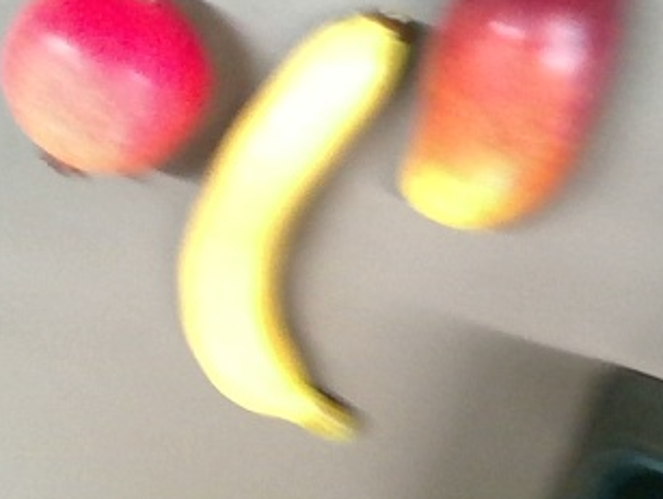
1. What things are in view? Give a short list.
A banana, a round pinkish-red fruit, a red and yellow fruit, and a dark object in the corner
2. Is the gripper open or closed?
Can't tell, its jaws aren't clearly visible
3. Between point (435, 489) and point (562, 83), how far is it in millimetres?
210
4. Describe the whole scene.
A slightly blurry view shows three fruits on a plain grey surface: a round pinkish-red one at the upper left, a curved yellow banana in the middle, and a red, orange and yellow one at the upper right. The round fruit and the one on the right are partly cut off by the top edge. A dark object, too little of it showing to identify, is in the bottom right corner.
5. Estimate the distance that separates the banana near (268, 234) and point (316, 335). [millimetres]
66
